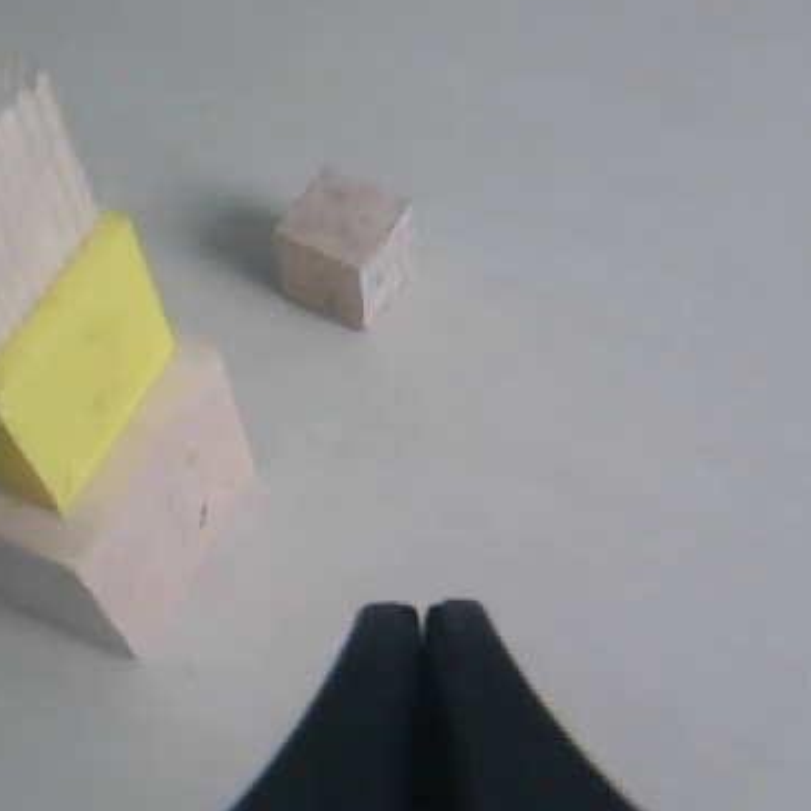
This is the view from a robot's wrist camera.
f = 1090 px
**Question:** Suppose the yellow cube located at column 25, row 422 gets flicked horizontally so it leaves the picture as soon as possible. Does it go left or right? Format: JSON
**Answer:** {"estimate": "left"}

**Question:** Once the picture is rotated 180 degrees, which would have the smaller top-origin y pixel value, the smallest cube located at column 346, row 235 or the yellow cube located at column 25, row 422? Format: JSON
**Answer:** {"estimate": "the yellow cube"}

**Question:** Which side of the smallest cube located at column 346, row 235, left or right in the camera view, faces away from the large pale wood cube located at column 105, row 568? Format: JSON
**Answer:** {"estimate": "right"}

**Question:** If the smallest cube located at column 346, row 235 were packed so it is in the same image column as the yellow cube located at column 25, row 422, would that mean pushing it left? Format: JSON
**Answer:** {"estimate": "yes"}

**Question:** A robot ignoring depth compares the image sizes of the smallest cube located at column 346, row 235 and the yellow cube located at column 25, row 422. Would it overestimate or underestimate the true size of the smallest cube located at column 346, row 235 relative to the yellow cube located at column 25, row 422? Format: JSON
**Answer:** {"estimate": "underestimate"}

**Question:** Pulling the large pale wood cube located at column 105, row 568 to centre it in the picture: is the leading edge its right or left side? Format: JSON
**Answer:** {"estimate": "right"}

